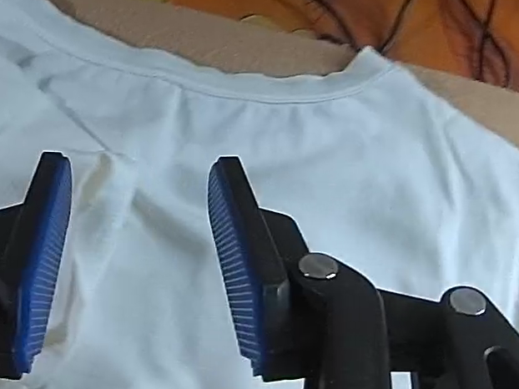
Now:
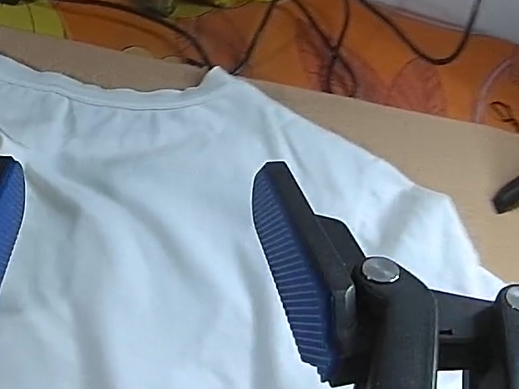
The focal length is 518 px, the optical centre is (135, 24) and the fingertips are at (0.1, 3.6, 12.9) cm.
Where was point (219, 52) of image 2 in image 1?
[359, 26]
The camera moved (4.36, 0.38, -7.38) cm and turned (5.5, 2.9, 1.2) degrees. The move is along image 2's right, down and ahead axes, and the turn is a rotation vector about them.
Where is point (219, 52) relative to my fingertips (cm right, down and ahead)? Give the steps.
Match in image 1: (359, 26)
Lens distortion: too large to triangulate
Depth ~ 30.4 cm
Right of the camera = (x - centre x) * depth / focal length = (219 - 135) * 30.4 / 518 = 4.9 cm
Down from the camera = (y - centre y) * depth / focal length = (52 - 24) * 30.4 / 518 = 1.6 cm
From the fingertips = (right, down, depth) - fingertips = (4.9, 1.6, 30.4) - (0.1, 3.6, 12.9) = (4.8, -2.0, 17.5) cm
Between the fingers? no
